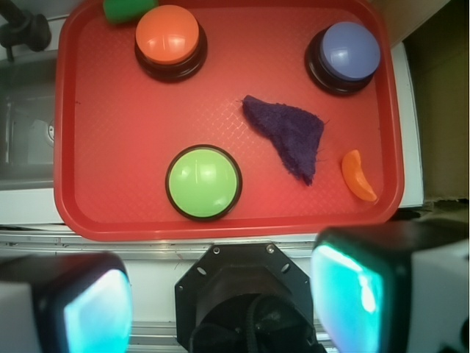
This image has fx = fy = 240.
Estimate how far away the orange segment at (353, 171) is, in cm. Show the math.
Physical size ≈ 6.2 cm
Endpoints: (346, 153), (365, 201)
Apparent size = sqrt((365 - 346)^2 + (201 - 153)^2) = 52 px
Depth = focal length * physical size / apparent size = 240 * 6.2 / 52 = 28.6 cm
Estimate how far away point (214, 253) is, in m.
0.276
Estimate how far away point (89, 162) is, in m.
0.284
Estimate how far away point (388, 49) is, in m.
0.282
